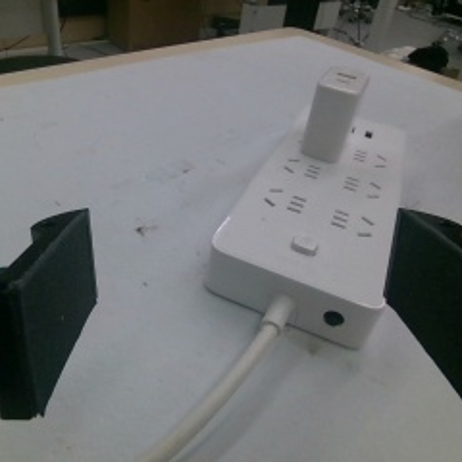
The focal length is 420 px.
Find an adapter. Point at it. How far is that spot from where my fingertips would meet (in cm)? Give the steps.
Where the fingertips would meet: at (240, 258), depth ≈ 11.4 cm
Adapter: at (337, 112), depth ≈ 26.1 cm
Ahead = object depth - fingertip depth = 26.1 - 11.4 = 14.7 cm
Right of the fingertips ≈ 7.4 cm
Down from the fingertips ≈ -8.2 cm
Total distance = sqrt(ahead^2 + right^2 + down^2) = sqrt(14.7^2 + 7.4^2 + (-8.2)^2) = 18.4 cm
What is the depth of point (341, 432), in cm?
16.9
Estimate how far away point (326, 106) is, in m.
0.262
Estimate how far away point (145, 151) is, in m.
0.326
